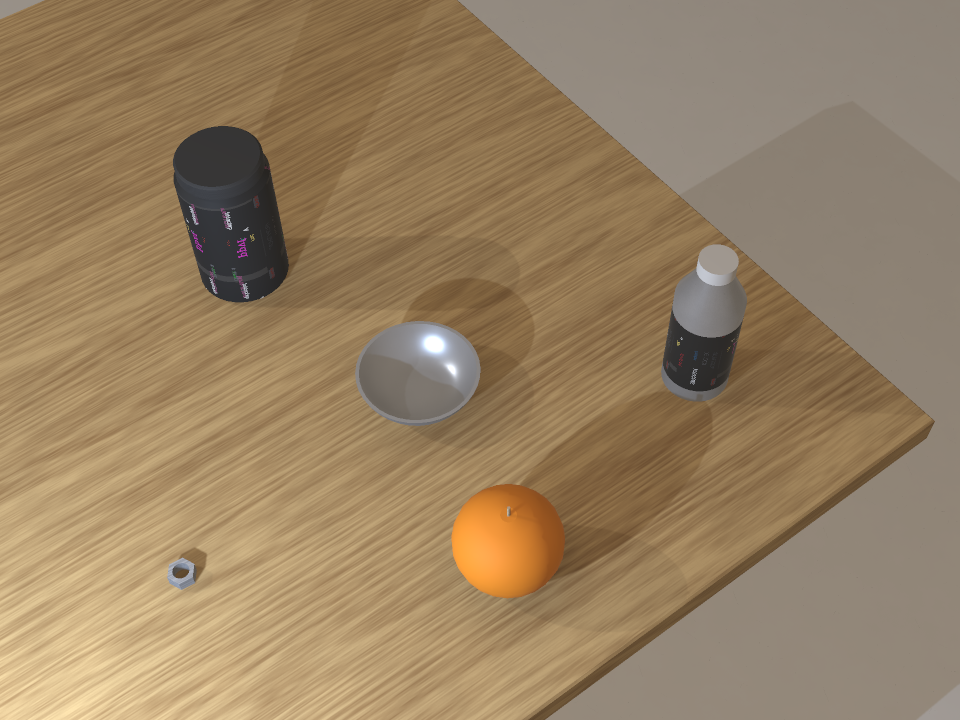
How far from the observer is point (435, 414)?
1.078 m

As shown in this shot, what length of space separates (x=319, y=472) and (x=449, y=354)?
0.489ft

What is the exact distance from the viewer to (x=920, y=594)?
1.683 m

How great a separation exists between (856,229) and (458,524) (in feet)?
4.214

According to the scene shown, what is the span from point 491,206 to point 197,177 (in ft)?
0.963

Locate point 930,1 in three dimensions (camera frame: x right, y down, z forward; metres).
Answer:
(0.810, -0.644, 2.363)

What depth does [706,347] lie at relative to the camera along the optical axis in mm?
1029

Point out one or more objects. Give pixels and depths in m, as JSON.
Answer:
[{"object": "jar", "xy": [231, 213], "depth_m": 1.059}, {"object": "bottle", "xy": [704, 326], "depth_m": 1.009}]

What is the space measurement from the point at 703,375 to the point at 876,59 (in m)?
1.419

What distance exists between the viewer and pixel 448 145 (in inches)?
49.92

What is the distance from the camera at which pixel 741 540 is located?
1.014 m

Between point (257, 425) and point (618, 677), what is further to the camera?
point (618, 677)

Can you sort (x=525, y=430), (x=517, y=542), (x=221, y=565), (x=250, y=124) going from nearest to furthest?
(x=517, y=542) < (x=221, y=565) < (x=525, y=430) < (x=250, y=124)

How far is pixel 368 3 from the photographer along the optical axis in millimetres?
1393

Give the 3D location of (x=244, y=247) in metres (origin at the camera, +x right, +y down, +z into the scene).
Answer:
(-0.196, -0.094, 1.095)

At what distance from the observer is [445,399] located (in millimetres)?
1090

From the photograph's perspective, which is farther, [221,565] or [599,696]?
[599,696]

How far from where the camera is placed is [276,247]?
1.127 metres
